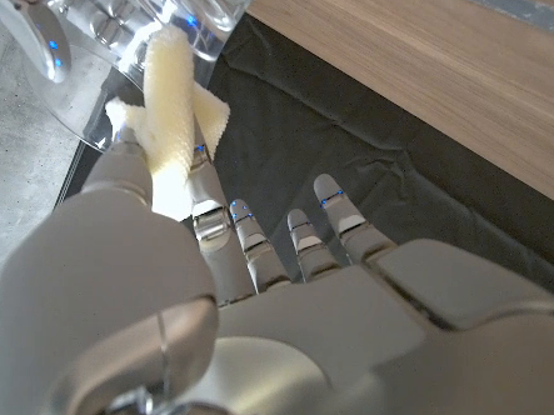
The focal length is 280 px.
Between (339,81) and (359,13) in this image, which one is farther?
(339,81)

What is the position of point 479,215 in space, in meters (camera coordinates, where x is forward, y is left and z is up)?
(0.448, -0.284, -0.012)

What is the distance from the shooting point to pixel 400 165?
48.2 cm

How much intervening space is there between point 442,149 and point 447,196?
0.223 feet

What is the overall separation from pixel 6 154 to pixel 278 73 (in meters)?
0.790

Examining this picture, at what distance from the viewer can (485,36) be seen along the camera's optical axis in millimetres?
271

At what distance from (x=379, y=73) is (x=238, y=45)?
31.2cm

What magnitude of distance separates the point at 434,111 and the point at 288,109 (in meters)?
0.235

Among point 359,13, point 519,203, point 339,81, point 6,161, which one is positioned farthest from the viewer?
point 6,161

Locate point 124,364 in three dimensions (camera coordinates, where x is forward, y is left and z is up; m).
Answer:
(0.040, 0.024, -0.023)

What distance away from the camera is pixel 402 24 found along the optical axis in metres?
0.325

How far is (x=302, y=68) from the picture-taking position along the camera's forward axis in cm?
54.8

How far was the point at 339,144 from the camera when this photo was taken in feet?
1.685

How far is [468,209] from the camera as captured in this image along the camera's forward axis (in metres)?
0.452

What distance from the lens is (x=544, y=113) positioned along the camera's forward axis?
0.306m

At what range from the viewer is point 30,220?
0.862 meters

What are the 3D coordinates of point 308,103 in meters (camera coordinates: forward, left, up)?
(0.538, -0.053, 0.178)

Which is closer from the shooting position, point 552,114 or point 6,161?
point 552,114

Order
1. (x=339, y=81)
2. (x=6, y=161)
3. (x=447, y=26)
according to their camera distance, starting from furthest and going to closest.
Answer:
(x=6, y=161)
(x=339, y=81)
(x=447, y=26)

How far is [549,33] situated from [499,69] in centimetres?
6.1

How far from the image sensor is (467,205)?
17.84 inches

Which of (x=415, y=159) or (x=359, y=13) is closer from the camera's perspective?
(x=359, y=13)

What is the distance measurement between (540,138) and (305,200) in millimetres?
293
